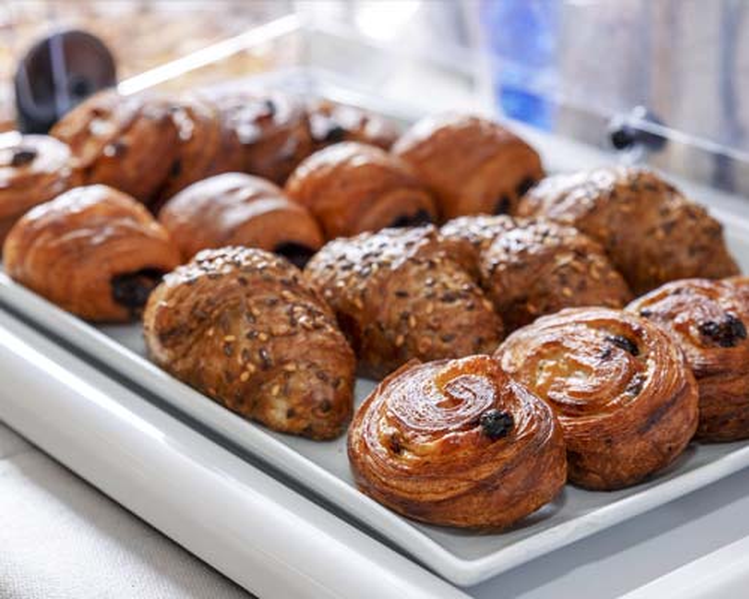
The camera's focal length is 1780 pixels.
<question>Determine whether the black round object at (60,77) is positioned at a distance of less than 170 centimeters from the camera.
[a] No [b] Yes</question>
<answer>[b] Yes</answer>
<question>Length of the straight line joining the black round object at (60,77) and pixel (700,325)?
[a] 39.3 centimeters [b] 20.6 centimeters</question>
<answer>[a] 39.3 centimeters</answer>
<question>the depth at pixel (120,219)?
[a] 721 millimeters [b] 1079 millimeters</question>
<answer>[a] 721 millimeters</answer>
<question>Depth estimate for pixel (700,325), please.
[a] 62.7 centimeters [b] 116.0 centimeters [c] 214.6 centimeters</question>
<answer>[a] 62.7 centimeters</answer>
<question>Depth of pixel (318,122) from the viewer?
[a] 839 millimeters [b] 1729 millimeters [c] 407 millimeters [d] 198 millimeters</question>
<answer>[a] 839 millimeters</answer>
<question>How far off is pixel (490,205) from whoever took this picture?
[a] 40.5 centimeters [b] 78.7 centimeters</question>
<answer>[b] 78.7 centimeters</answer>
